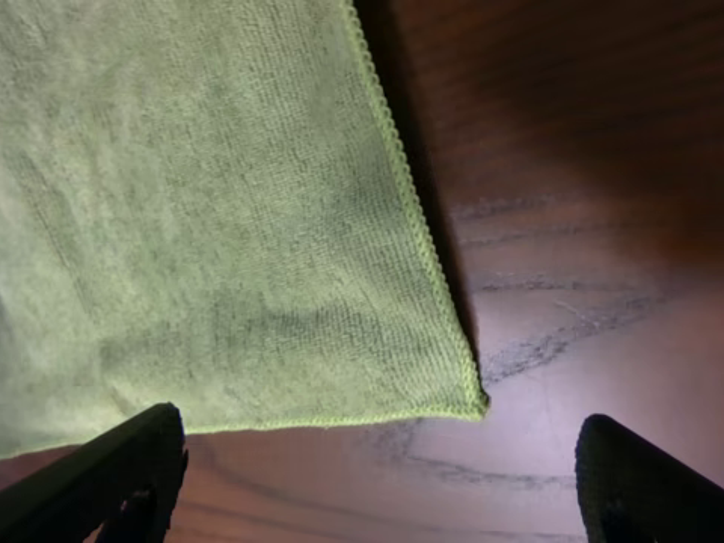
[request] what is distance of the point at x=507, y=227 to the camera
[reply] around 0.133 meters
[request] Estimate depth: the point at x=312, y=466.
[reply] around 0.191 meters
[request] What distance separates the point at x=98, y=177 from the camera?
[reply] around 0.196 meters
